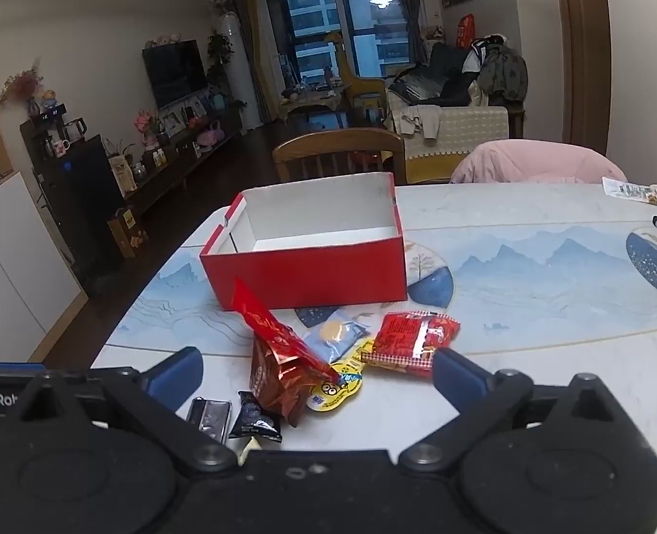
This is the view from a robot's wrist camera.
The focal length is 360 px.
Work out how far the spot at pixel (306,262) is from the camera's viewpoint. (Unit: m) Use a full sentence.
The estimated depth of the spot at pixel (306,262) from the camera is 0.5 meters.

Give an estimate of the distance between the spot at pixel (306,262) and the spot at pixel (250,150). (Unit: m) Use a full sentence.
The vector from the spot at pixel (306,262) to the spot at pixel (250,150) has a length of 3.9 meters.

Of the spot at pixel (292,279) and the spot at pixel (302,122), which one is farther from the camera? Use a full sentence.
Out of the spot at pixel (302,122) and the spot at pixel (292,279), the one further from the camera is the spot at pixel (302,122).

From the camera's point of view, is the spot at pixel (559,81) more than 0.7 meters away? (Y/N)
Y

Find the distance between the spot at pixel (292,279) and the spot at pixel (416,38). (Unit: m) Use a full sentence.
A straight line from the spot at pixel (292,279) to the spot at pixel (416,38) would be 4.9 meters long.

